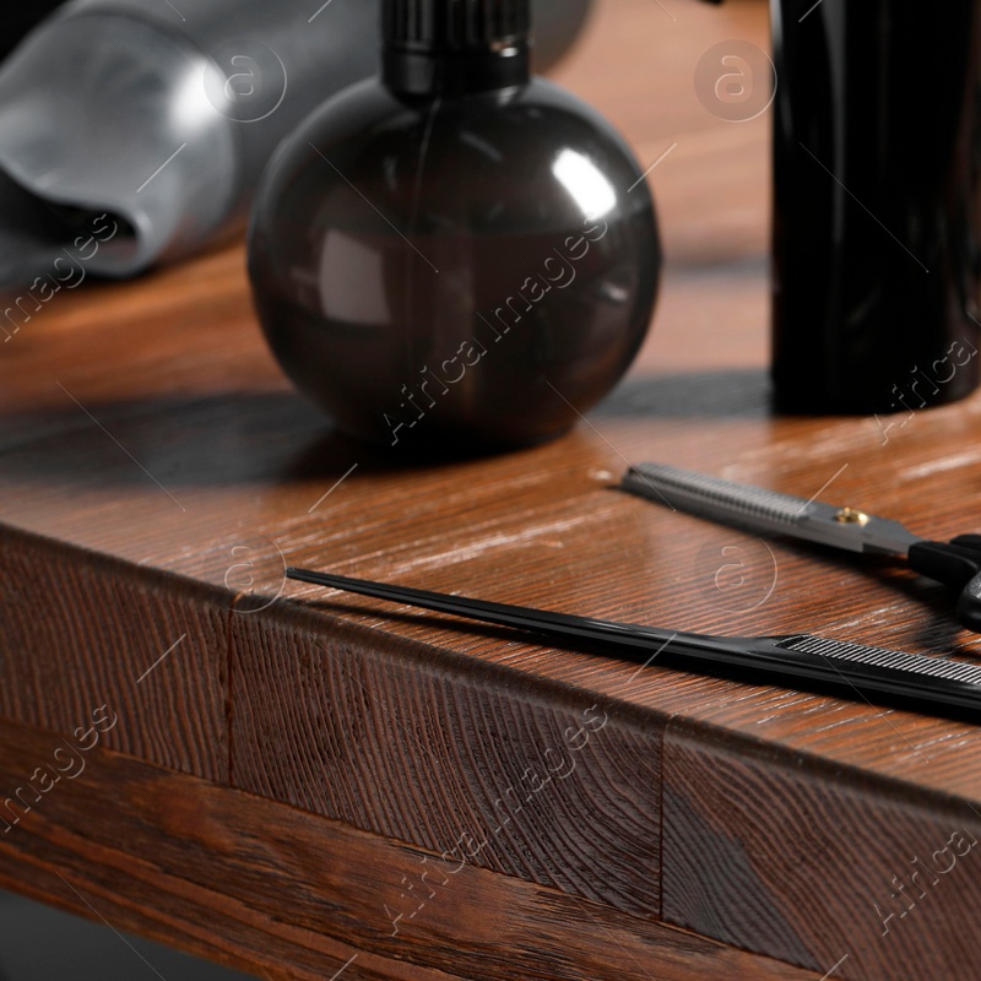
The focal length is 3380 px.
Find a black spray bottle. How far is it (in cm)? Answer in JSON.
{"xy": [454, 136], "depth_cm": 74.6}
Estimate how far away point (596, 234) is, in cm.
75.4
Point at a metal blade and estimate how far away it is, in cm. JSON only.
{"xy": [765, 510], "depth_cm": 72.6}
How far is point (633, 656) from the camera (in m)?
0.66
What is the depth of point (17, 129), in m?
0.89
